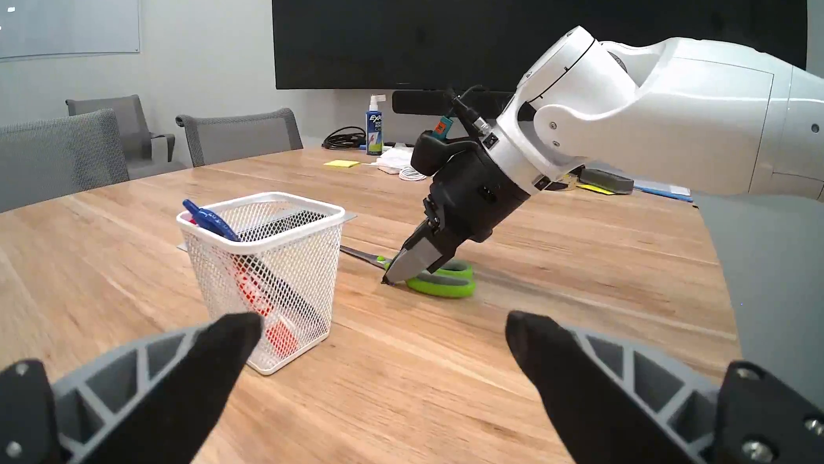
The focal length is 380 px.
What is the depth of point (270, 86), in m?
1.683
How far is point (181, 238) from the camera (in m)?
0.518
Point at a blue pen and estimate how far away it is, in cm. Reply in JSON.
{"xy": [211, 219], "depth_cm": 24.3}
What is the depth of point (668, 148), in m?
0.244
